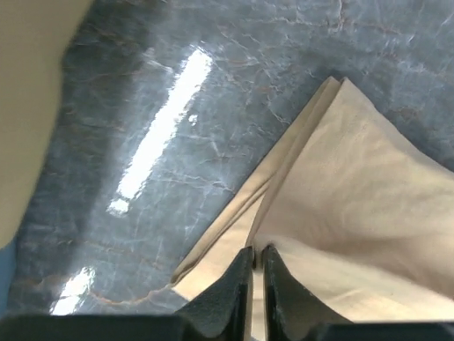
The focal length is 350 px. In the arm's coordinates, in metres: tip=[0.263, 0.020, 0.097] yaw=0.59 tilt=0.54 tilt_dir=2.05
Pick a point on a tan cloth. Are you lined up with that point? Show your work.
Tan cloth: at (384, 233)
Spot straight below the gripper: (250, 198)
Gap right in the picture ≈ 0.087 m
Gap up in the picture ≈ -0.021 m
Picture right, in the arm's axes = (cos(yaw), sin(yaw)) = (cos(0.59), sin(0.59)) = (0.831, 0.556)
Picture up, in the arm's axes = (-sin(yaw), cos(yaw)) = (-0.556, 0.831)
Move = gap right × picture right + gap up × picture up = 0.087 × (0.831, 0.556) + (-0.021) × (-0.556, 0.831) = (0.084, 0.031) m
Goal = tip + move = (0.263, 0.020) + (0.084, 0.031) = (0.347, 0.051) m
Distance to move = √(0.084² + 0.031²) = 0.090 m
Lined up (within 0.02 m)? 0.090 ≥ 0.02, so no
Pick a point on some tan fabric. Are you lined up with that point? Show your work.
Tan fabric: at (22, 37)
Spot straight below the gripper: (250, 198)
Gap right in the picture ≈ -0.080 m
Gap up in the picture ≈ 0.086 m
Picture right, in the arm's axes = (cos(yaw), sin(yaw)) = (cos(0.59), sin(0.59)) = (0.831, 0.556)
Picture up, in the arm's axes = (-sin(yaw), cos(yaw)) = (-0.556, 0.831)
Move = gap right × picture right + gap up × picture up = -0.080 × (0.831, 0.556) + 0.086 × (-0.556, 0.831) = (-0.114, 0.027) m
Goal = tip + move = (0.263, 0.020) + (-0.114, 0.027) = (0.149, 0.047) m
Distance to move = √((-0.114)² + 0.027²) = 0.117 m
Lined up (within 0.02 m)? 0.117 ≥ 0.02, so no
